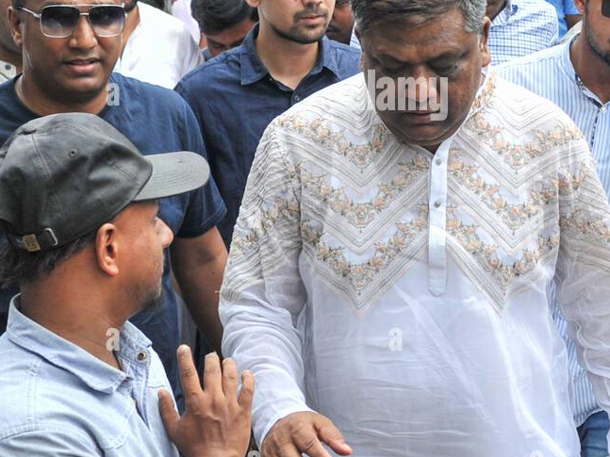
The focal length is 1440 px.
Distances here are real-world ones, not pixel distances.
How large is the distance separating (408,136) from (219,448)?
70cm

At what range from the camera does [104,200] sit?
243cm

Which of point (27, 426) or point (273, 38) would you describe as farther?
point (273, 38)

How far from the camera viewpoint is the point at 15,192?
243cm

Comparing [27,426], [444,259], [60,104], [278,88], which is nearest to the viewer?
[27,426]

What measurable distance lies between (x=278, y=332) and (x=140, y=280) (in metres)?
0.44

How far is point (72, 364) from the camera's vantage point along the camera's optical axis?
7.82 ft

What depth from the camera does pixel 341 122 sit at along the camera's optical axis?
9.22 feet

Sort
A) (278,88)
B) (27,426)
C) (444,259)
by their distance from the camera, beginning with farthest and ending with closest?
(278,88) > (444,259) > (27,426)

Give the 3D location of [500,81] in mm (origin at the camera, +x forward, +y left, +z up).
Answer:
(2863, -391, 294)

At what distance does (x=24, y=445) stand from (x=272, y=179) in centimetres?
80

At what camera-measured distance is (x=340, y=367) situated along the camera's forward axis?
278 cm

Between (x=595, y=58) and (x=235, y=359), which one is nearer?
(x=235, y=359)

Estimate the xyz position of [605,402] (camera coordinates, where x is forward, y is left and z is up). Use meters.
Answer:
(2.91, -0.61, -0.35)

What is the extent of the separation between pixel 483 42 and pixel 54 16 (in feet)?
3.80

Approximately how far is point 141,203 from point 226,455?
1.49 ft

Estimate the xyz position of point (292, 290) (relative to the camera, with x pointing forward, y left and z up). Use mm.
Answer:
(2895, 24, -124)

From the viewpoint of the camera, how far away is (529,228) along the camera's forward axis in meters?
2.75

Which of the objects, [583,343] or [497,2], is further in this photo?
[497,2]

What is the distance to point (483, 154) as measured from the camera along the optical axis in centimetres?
275

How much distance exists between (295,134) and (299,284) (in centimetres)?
30

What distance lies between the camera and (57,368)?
7.81 ft

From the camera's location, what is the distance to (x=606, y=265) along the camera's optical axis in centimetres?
283
